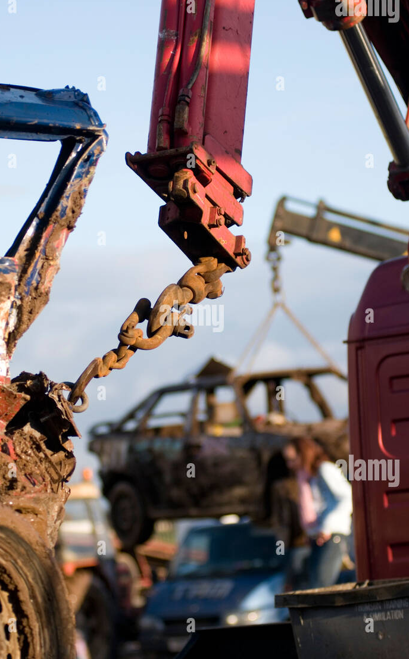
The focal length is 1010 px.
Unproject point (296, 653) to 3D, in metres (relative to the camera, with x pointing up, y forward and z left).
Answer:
(-1.45, 4.48, -0.41)

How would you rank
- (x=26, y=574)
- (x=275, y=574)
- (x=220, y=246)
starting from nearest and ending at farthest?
(x=26, y=574), (x=220, y=246), (x=275, y=574)

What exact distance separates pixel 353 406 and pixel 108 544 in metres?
9.36

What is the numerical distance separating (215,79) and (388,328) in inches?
76.8

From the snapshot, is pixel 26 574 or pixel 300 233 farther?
pixel 300 233

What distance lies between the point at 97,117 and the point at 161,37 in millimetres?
413

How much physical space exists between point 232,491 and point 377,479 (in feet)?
29.4

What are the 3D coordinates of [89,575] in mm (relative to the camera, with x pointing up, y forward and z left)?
(-3114, 12673, 1463)

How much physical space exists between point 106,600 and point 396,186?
9.65m

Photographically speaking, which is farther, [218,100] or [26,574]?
[218,100]

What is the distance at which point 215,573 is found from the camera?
12.0m

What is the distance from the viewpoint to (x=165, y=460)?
46.9 feet

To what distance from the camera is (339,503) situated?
867 centimetres

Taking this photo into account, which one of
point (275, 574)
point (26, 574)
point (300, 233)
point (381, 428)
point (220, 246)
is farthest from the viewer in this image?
point (300, 233)

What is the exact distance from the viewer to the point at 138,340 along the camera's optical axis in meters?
3.53

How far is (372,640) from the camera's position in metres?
3.46

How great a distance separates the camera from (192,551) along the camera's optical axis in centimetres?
1258

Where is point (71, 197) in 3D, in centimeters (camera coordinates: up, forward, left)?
(48, 368, 49)

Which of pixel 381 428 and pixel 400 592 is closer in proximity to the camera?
pixel 400 592

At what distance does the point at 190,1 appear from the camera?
3889mm

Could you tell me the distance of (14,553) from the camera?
320 cm

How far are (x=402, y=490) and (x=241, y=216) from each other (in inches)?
71.8

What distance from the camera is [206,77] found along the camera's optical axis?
380cm
